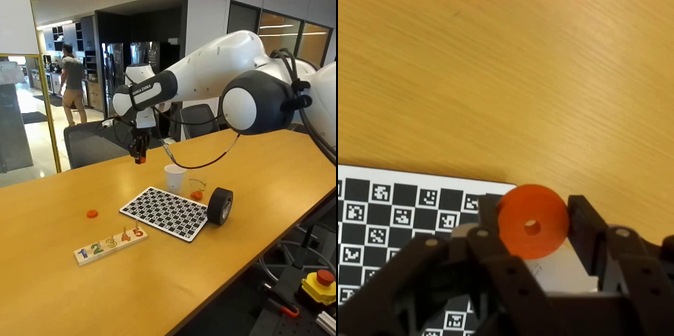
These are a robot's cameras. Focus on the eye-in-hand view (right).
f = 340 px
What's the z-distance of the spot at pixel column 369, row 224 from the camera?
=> I'd say 28.3 centimeters.
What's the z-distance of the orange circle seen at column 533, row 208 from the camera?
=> I'd say 16.2 centimeters.
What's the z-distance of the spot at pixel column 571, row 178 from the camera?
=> I'd say 33.9 centimeters.
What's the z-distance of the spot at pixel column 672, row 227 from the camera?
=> I'd say 38.3 centimeters.
